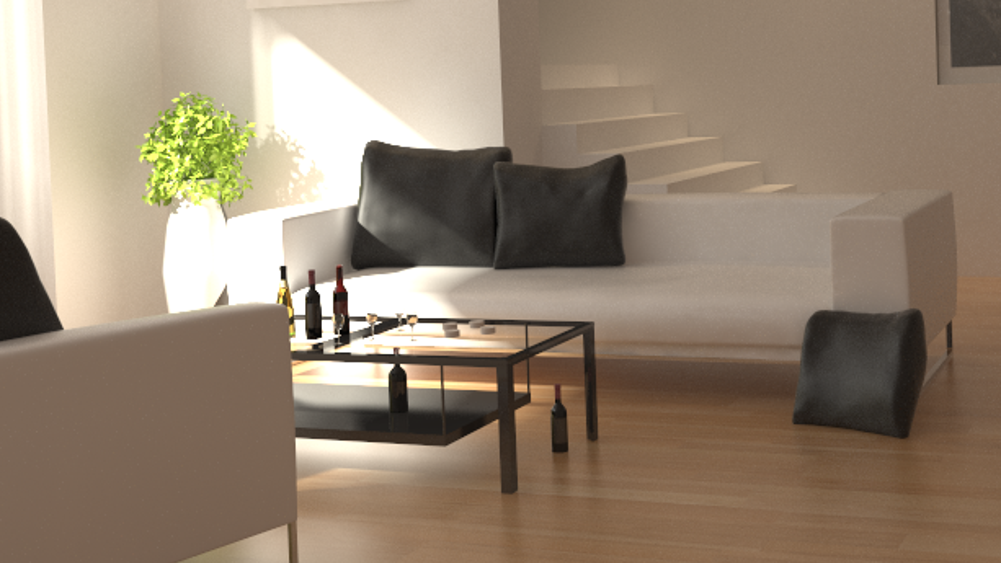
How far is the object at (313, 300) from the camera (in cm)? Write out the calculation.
Edges: (313, 270), (313, 339)
True size ≈ 24.5 cm
Apparent size = 339 − 270 = 69 px
Focal length ≈ 1450 px
Distance from the camera = focal length × true size ÷ apparent size = 1450 × 24.5 ÷ 69 = 514.9 cm
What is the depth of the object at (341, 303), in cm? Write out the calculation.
Edges: (338, 265), (342, 343)
True size ≈ 27.5 cm
Apparent size = √((342 − 338)² + (343 − 265)²) = 78 px
Distance from the camera = focal length × true size ÷ apparent size = 1450 × 27.5 ÷ 78 = 511.2 cm
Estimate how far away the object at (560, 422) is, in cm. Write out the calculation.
Edges: (557, 383), (560, 452)
True size ≈ 24.1 cm
Apparent size = √((560 − 557)² + (452 − 383)²) = 69 px
Distance from the camera = focal length × true size ÷ apparent size = 1450 × 24.1 ÷ 69 = 506.4 cm
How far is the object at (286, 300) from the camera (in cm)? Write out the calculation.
Edges: (280, 266), (291, 336)
True size ≈ 25.2 cm
Apparent size = √((291 − 280)² + (336 − 266)²) = 71 px
Distance from the camera = focal length × true size ÷ apparent size = 1450 × 25.2 ÷ 71 = 514.6 cm
